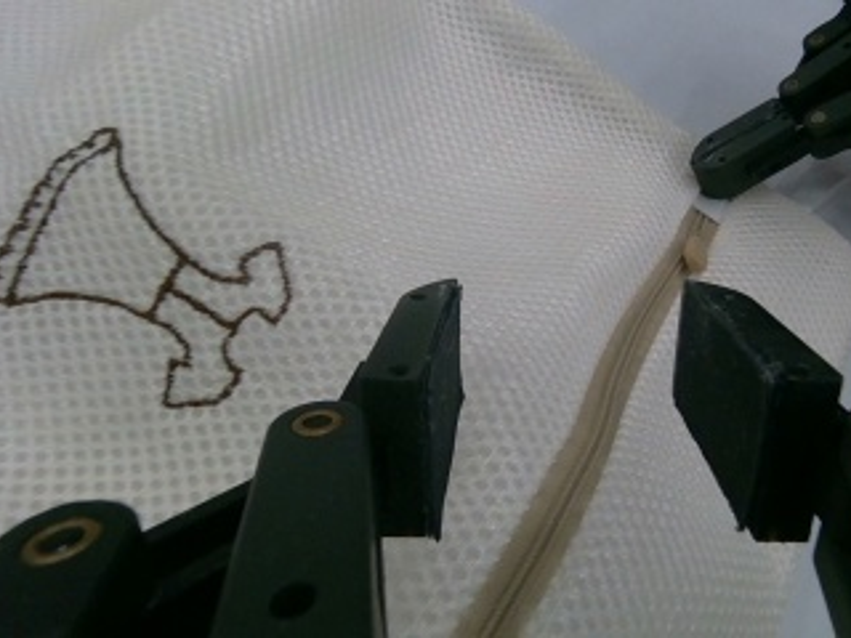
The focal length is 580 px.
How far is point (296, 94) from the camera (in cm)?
19.6
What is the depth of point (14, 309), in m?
0.141
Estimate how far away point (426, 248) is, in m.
0.195
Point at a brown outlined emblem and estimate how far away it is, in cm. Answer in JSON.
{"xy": [83, 211], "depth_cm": 15.0}
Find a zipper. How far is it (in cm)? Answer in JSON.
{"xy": [514, 586], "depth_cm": 14.5}
